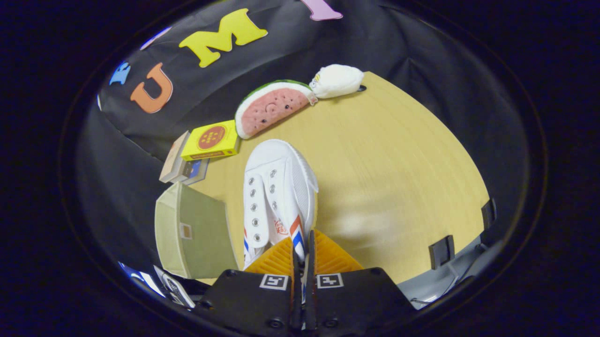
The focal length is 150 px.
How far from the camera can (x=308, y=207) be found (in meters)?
0.132

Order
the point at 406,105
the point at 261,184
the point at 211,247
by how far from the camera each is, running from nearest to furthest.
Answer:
1. the point at 261,184
2. the point at 211,247
3. the point at 406,105

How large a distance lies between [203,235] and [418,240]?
0.456 metres

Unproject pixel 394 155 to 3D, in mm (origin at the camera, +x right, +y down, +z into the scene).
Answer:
(203, -43, 296)

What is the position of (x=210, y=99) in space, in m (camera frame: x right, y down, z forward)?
(-0.468, -0.412, 0.560)

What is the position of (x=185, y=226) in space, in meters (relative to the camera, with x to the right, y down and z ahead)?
(-0.260, 0.138, 0.229)

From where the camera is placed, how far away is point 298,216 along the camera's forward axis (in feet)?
0.407

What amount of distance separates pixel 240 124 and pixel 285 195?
1.415 ft

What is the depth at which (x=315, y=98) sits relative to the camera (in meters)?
0.475

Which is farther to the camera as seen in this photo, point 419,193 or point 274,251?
point 419,193

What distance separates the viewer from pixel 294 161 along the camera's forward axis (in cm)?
14.6

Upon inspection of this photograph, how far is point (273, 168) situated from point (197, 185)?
1.841 feet

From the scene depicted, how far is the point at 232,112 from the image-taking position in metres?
0.660

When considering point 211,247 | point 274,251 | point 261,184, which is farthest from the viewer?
point 211,247

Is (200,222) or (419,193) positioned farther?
(200,222)

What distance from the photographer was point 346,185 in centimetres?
30.8

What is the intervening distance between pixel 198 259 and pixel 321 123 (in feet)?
1.727

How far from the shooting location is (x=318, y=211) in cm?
30.2

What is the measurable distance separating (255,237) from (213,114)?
79.5 cm

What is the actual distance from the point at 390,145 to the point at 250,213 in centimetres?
33.3

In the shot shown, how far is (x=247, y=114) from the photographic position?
0.431 meters

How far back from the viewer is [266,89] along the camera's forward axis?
16.14 inches

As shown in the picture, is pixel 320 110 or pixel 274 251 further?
pixel 320 110
